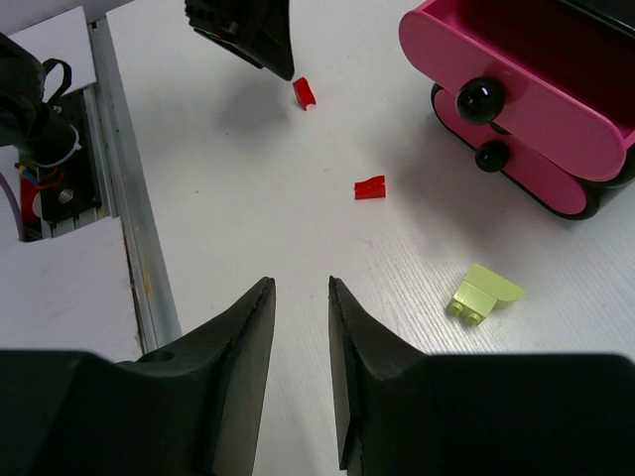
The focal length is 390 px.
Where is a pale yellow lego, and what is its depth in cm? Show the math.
Pixel: (483, 292)
Opposite edges: (471, 324), (500, 276)
Size in pixels = sqrt((500 - 471)^2 + (324 - 276)^2) = 56 px
Physical size: about 4.7 cm
Distance = focal length * physical size / size in pixels = 390 * 4.7 / 56 = 32.7 cm
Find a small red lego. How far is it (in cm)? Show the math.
Pixel: (305, 96)
Opposite edges: (297, 80), (308, 104)
Size in pixels = sqrt((308 - 297)^2 + (104 - 80)^2) = 26 px
Physical size: about 3.1 cm
Distance = focal length * physical size / size in pixels = 390 * 3.1 / 26 = 46.5 cm
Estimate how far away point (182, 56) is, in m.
0.55
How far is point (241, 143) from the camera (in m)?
0.47
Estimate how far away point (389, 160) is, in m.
0.43
